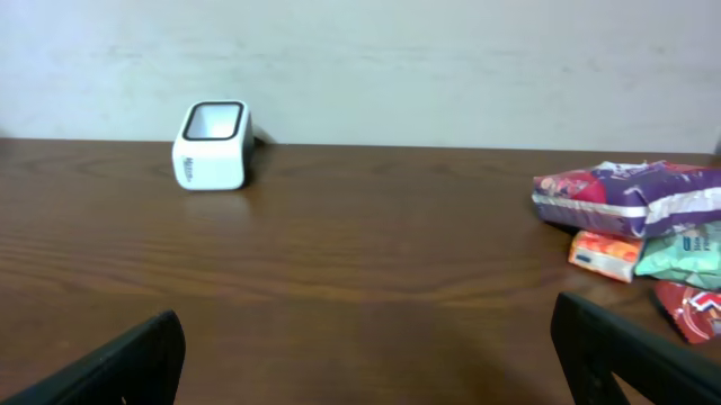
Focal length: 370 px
| the orange packet near (606, 253) fingertip range | 13.4 inches |
| the purple packet near (647, 200) fingertip range | 13.1 inches |
